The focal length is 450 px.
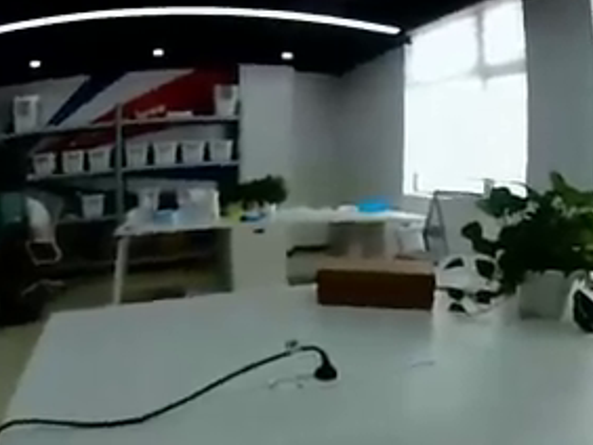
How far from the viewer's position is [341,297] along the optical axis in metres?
1.123

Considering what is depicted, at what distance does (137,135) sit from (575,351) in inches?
232.02

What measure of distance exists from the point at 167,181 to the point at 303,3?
2.860m

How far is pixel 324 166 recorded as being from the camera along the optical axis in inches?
265.85

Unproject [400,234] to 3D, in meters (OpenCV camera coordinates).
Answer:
(0.776, 0.077, 3.281)

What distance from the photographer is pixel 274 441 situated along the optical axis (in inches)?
20.40

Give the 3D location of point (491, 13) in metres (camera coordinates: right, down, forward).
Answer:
(1.818, -2.167, 3.771)

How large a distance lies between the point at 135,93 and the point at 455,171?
4353 millimetres

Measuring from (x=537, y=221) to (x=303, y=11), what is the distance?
4.648 m

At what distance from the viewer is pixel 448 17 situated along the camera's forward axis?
14.528ft

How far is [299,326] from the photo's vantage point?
0.969m

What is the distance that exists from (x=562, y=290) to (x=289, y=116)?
5.742 meters

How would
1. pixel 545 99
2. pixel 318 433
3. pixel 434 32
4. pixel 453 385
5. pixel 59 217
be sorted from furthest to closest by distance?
pixel 59 217
pixel 434 32
pixel 545 99
pixel 453 385
pixel 318 433

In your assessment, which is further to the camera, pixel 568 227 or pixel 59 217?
pixel 59 217

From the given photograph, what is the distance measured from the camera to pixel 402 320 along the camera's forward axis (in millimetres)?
994

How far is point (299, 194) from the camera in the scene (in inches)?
261.65

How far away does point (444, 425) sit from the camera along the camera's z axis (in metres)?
0.538

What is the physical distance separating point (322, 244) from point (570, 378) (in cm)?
431.0

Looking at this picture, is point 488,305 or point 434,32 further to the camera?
point 434,32

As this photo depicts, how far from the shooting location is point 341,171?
264.85 inches

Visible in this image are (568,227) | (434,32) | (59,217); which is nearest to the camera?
(568,227)

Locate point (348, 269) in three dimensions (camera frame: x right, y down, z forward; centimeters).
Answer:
(13.0, 11.9, 111.9)

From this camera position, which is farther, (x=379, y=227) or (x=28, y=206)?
(x=28, y=206)
